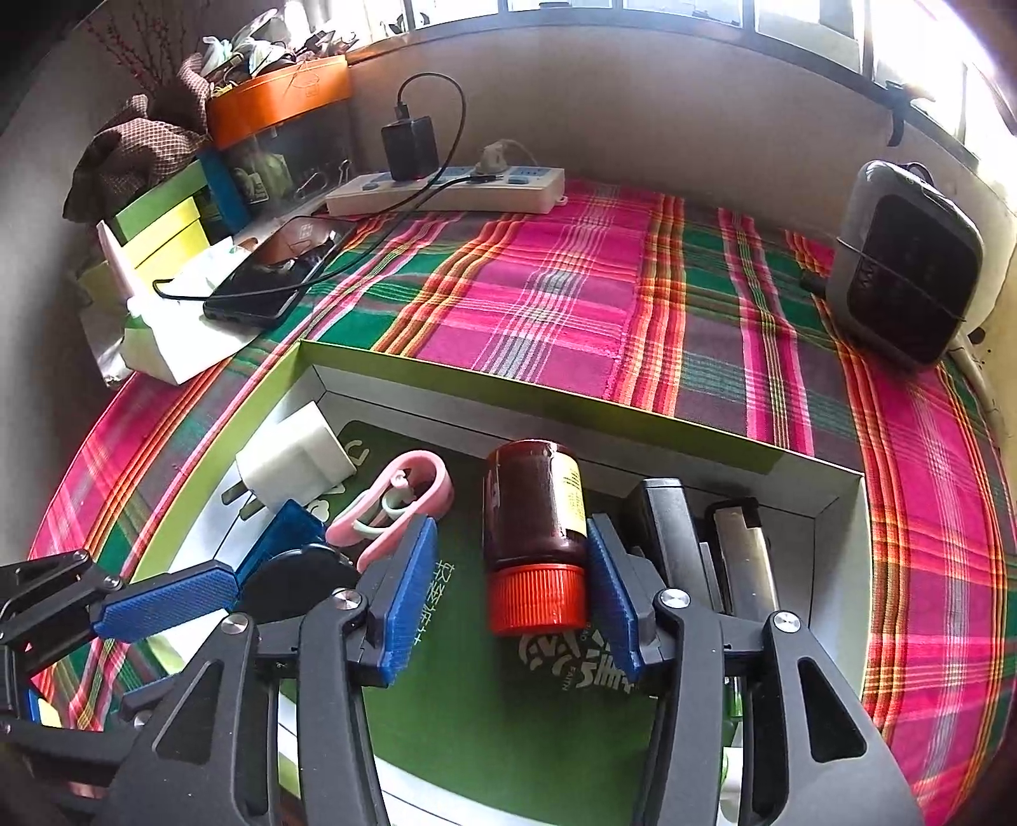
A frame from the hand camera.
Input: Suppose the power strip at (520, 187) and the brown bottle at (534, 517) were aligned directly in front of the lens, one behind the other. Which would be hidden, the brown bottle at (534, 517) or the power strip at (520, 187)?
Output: the power strip
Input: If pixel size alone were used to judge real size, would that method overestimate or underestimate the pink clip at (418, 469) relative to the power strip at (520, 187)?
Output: overestimate
